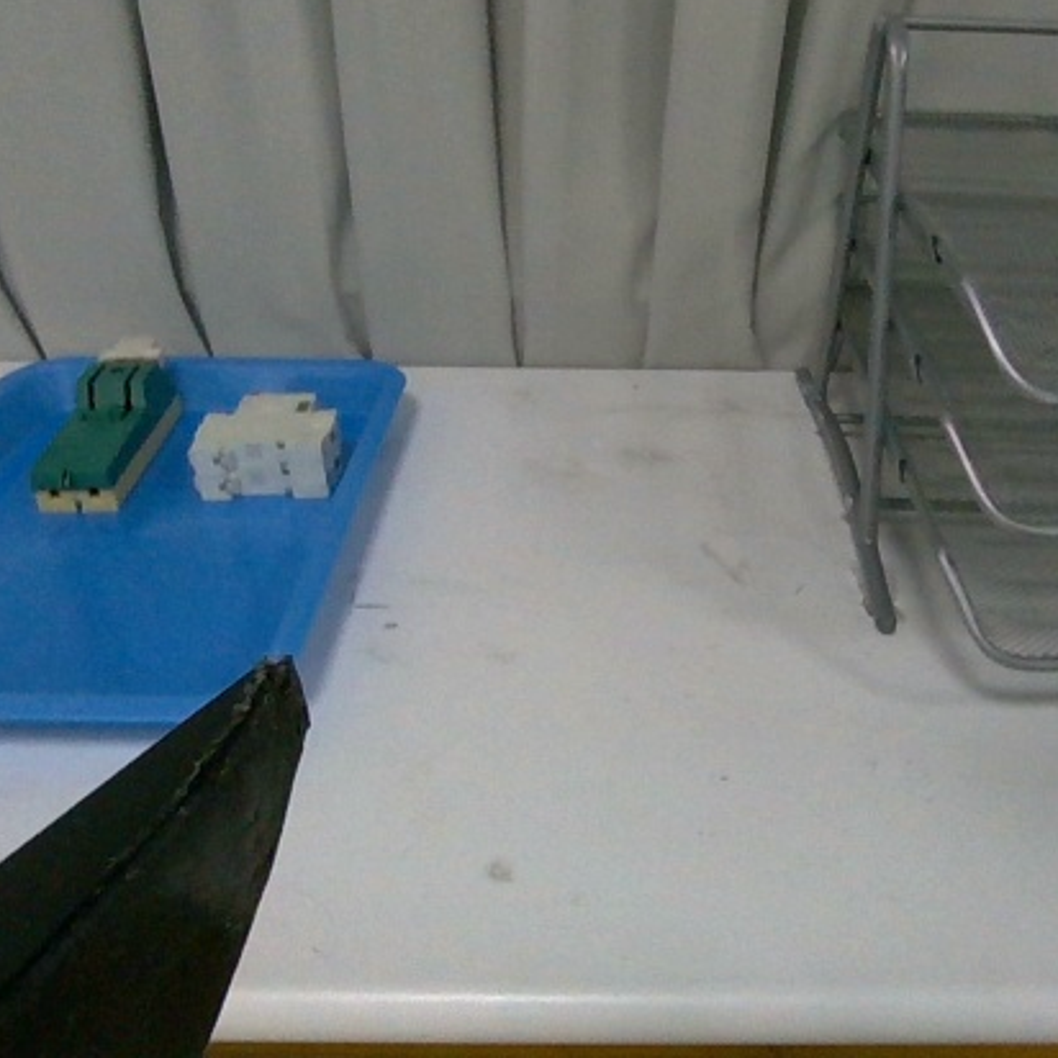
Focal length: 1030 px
For an arm entering from the left edge of the camera's view, which of the white block at [270, 450] or the green-and-cream component is first in line?
the green-and-cream component
If the green-and-cream component were knocked directly away from the white block at [270, 450], would it slide toward the left or right edge of the picture?
left
